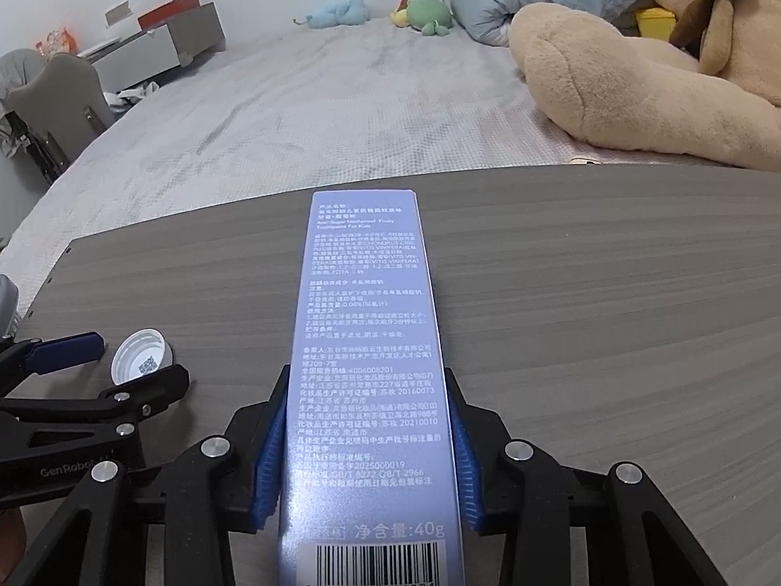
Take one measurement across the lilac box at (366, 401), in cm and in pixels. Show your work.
Actual size ≈ 4.2 cm
Edges: (287, 401), (447, 401)
Size in pixels = 447 - 287 = 160 px
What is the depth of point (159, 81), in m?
1.23
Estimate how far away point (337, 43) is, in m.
1.04
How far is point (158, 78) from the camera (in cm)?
122.3
